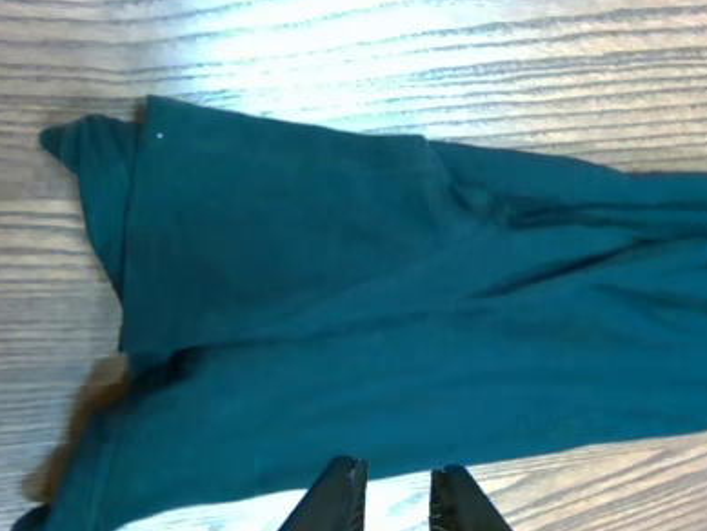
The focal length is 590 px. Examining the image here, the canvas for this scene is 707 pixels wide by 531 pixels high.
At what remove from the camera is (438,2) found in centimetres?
27.1

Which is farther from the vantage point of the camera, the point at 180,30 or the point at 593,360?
the point at 593,360

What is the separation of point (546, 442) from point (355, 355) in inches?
5.33

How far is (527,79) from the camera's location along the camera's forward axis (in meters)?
0.290

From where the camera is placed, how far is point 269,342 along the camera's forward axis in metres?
0.273

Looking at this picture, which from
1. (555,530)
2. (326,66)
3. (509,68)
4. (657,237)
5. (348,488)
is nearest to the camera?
(348,488)

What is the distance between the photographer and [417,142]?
26.6cm

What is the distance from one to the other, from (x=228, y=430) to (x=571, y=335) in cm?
18.6

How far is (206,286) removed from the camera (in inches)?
9.94

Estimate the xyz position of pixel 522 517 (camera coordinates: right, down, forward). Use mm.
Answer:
(104, 155, 352)

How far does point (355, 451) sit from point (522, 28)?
9.02 inches

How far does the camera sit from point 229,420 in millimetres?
278

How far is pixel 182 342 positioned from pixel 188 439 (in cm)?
5.1

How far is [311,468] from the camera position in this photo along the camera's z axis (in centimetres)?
30.2

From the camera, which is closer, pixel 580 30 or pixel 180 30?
pixel 180 30

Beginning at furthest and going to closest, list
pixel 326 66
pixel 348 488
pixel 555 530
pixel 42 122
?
pixel 555 530 > pixel 326 66 > pixel 42 122 > pixel 348 488

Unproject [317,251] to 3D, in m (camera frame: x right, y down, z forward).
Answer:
(-0.015, -0.006, 0.264)

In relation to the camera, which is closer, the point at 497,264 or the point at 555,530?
the point at 497,264

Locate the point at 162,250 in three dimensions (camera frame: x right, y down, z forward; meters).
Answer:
(-0.076, -0.006, 0.243)

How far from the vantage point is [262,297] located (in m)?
0.260

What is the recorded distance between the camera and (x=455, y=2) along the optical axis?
0.273 meters

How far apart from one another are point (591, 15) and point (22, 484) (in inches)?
13.72

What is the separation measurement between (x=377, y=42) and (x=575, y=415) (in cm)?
23.5
